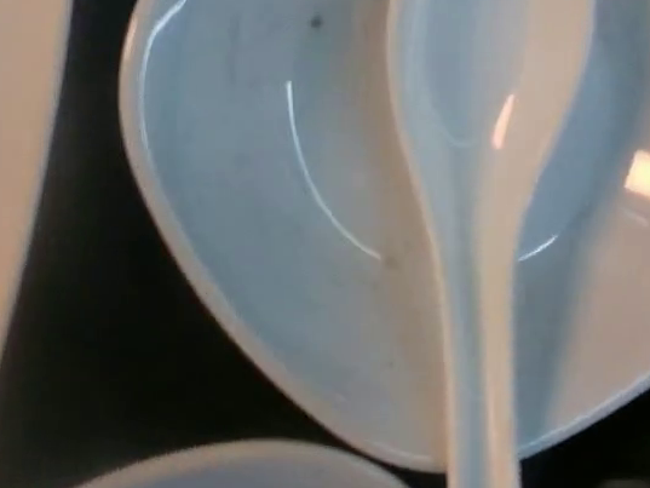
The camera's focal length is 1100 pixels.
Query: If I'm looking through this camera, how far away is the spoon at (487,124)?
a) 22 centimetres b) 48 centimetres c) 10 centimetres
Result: a)
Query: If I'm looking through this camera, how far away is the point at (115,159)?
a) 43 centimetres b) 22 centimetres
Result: b)
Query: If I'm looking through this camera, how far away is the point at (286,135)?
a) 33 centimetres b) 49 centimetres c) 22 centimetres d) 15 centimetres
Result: c)
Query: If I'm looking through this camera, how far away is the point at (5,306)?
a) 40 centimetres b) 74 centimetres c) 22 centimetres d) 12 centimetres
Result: c)
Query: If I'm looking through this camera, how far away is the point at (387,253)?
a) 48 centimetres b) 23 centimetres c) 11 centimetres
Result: b)
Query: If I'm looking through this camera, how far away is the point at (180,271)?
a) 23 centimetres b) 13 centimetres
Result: a)
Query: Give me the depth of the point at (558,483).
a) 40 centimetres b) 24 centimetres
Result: b)
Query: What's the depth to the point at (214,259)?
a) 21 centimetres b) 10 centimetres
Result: a)
